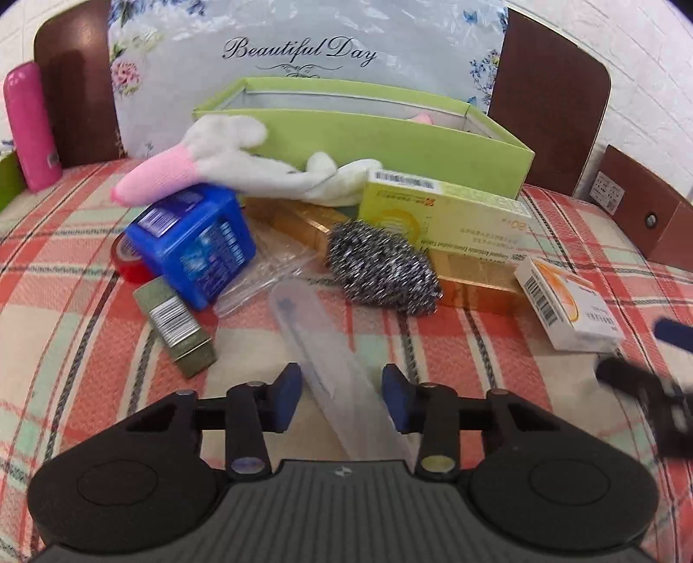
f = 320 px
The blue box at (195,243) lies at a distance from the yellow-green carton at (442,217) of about 0.15 meters.
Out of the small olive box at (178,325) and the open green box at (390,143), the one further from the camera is the open green box.
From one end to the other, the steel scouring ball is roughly 0.07 meters.
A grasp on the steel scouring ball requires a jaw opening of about 0.05 meters.
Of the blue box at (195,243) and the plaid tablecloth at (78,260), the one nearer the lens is the blue box.
